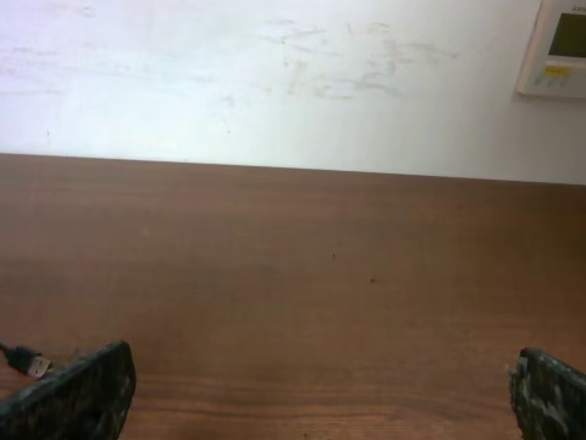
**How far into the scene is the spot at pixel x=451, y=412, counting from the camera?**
26.5 cm

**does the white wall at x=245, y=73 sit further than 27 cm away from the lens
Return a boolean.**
true

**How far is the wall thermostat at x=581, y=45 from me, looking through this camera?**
51.3 cm

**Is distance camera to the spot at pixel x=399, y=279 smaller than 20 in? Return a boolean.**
true

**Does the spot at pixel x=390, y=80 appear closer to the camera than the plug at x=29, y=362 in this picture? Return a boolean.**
false

